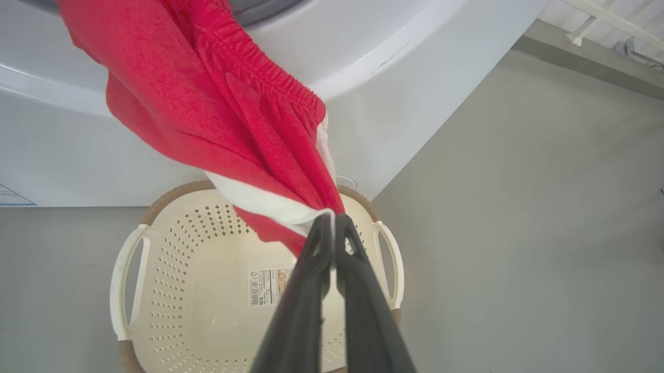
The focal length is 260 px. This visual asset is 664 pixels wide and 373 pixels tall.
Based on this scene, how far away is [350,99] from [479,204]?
0.53m

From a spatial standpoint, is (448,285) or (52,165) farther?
(448,285)

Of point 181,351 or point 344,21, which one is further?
point 181,351

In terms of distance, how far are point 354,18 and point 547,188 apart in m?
0.83

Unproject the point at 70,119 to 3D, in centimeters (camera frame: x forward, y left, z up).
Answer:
(21.9, 24.1, 5.6)

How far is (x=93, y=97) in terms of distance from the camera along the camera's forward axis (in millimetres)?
218

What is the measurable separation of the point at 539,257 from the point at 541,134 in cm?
49.6

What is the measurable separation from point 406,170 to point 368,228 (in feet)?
0.96

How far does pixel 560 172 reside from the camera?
0.78m

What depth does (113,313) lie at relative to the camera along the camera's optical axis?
0.723ft

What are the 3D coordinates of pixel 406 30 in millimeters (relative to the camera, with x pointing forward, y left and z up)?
(209, -62, 126)

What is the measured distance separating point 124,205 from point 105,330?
0.18 m

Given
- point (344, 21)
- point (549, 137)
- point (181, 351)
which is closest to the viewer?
point (344, 21)

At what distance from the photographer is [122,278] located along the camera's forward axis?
226mm

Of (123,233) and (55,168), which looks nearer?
(55,168)

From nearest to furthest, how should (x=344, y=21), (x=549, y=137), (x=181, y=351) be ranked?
(x=344, y=21)
(x=181, y=351)
(x=549, y=137)

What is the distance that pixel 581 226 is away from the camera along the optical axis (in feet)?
2.27

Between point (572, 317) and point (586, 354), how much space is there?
75 mm

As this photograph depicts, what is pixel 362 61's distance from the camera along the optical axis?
232 mm

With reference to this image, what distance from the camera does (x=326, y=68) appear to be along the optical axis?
236 mm

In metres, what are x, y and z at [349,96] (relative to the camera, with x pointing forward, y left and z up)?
(0.249, -0.018, 0.083)

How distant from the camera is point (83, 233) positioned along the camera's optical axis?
37.8cm

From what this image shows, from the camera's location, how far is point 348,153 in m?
0.34
